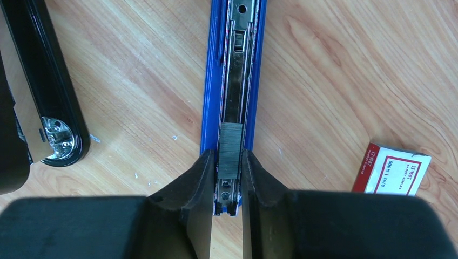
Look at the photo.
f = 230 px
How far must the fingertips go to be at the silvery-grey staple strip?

approximately 0.8 in

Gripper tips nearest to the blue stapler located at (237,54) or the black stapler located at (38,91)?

the blue stapler

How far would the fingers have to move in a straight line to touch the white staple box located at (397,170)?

approximately 5.0 in

